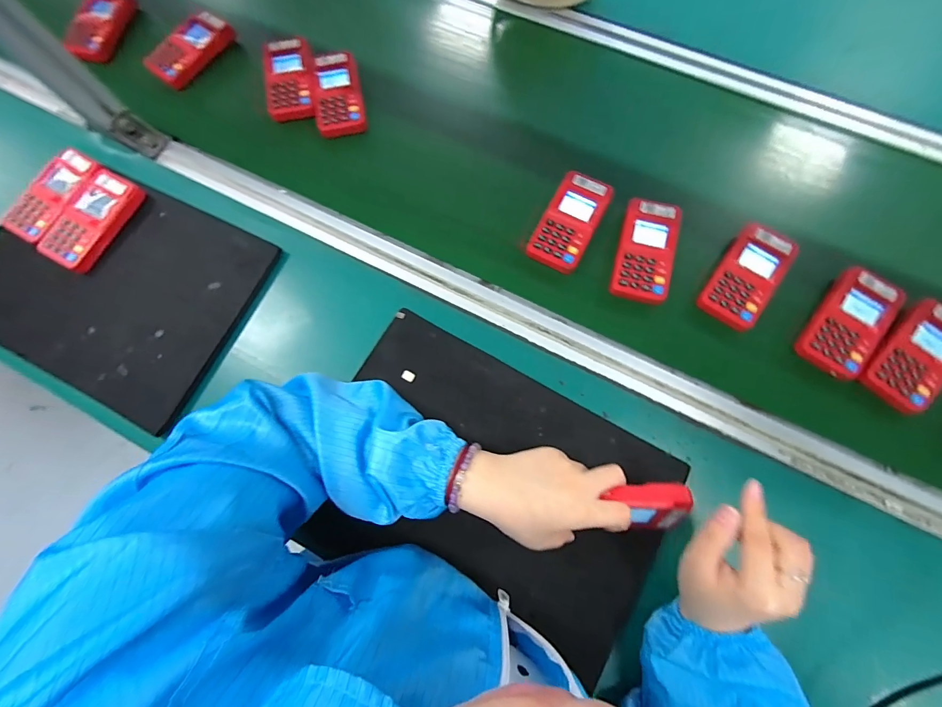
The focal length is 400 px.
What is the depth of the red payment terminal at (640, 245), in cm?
47.2
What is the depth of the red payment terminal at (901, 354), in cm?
43.4
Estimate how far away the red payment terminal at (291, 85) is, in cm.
54.7
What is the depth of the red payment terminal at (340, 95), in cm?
54.4
